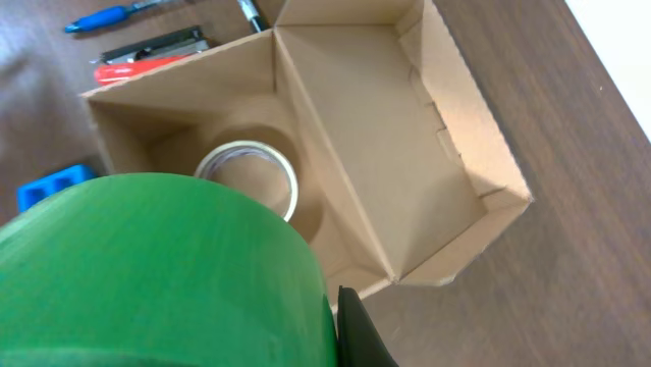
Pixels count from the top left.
1. Say which is more distant from the camera: the green roll at (154,275) or the box at (357,113).
box
2. Camera-to-spot at pixel (318,41) range (inches)? Round it. Digits only.
10
3. What's the as-the-crow-flies distance from the green roll at (154,275) to the box at (357,113) (inches)? Round it. Digits only.
8
4. Roughly how far is the spot at pixel (318,41) from the spot at pixel (232,127) in the actual scene (inches)? Round it. Digits only.
5
5. Give me the range from the camera to the spot at pixel (367,254). Give it in inches. Round it. Digits only.
10
6. Which is at less depth: the spot at pixel (134,214) or the spot at pixel (645,176)?
spot at pixel (134,214)
7. Guess how far the spot at pixel (232,127) is from the lens. Give it in inches. Round it. Digits only.
12
